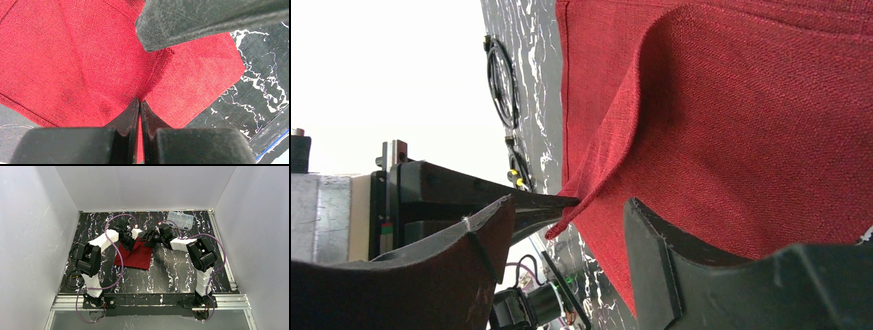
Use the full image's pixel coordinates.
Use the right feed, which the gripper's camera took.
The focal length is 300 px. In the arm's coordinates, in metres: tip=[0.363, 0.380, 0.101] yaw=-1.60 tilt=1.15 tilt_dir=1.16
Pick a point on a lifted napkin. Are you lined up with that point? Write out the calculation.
Lifted napkin: at (737, 138)
Going straight down, the gripper lands at: (683, 169)
Gap right in the image: about 0.028 m
Gap up in the image: about 0.032 m
Image right, in the arm's axes = (cos(yaw), sin(yaw)) = (cos(-1.60), sin(-1.60)) = (-0.029, -1.000)
Image up, in the arm's axes = (-sin(yaw), cos(yaw)) = (1.000, -0.029)
Move = gap right * image right + gap up * image up = 0.028 * (-0.029, -1.000) + 0.032 * (1.000, -0.029) = (0.031, -0.029) m
Goal = tip + move = (0.363, 0.380) + (0.031, -0.029) = (0.394, 0.351) m
Distance to move = sqrt(0.031^2 + (-0.029)^2) = 0.042 m
Lined up (within 0.02 m)? 0.042 >= 0.02, so no
